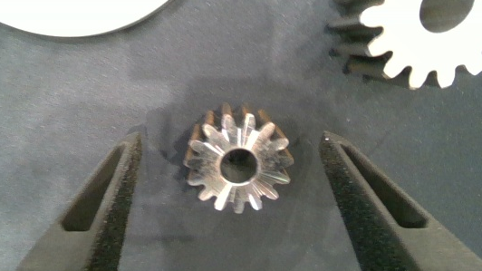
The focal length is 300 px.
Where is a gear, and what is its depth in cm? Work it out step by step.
Location: (238, 159)
Edge pixels: (187, 150), (283, 168)
Size in pixels = √((283 − 187)² + (168 − 150)²) = 98 px
Actual size ≈ 3.7 cm
Depth = focal length × actual size ÷ size in pixels = 300 × 3.7 ÷ 98 = 11.3 cm
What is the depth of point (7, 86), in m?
0.132
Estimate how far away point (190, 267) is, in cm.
16.4
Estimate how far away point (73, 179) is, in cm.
14.8
